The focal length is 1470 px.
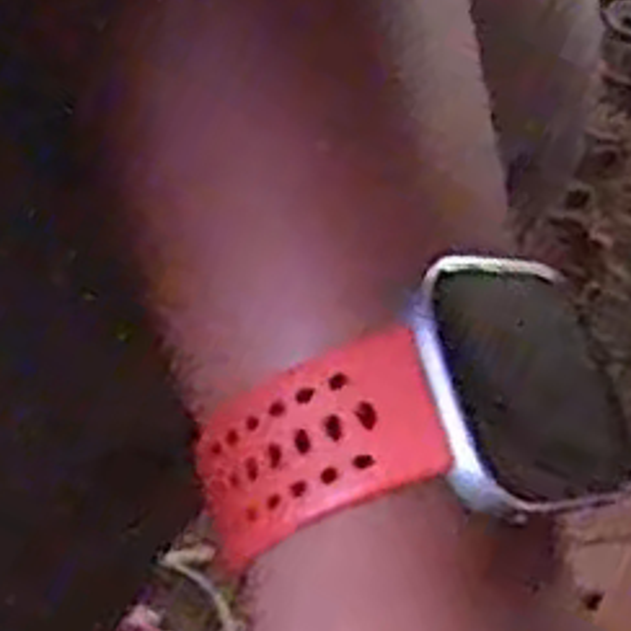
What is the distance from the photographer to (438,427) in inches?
8.17

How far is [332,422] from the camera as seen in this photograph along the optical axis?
212 mm

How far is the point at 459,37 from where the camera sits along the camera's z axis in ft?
0.872

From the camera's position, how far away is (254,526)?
0.721 feet

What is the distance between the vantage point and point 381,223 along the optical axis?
254 mm

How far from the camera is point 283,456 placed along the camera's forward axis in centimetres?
21.6

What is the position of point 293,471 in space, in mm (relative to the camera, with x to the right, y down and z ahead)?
(-3, 22, 214)

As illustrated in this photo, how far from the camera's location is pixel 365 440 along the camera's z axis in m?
0.210

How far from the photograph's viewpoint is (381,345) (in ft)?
0.697

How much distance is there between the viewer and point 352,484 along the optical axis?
0.211 meters
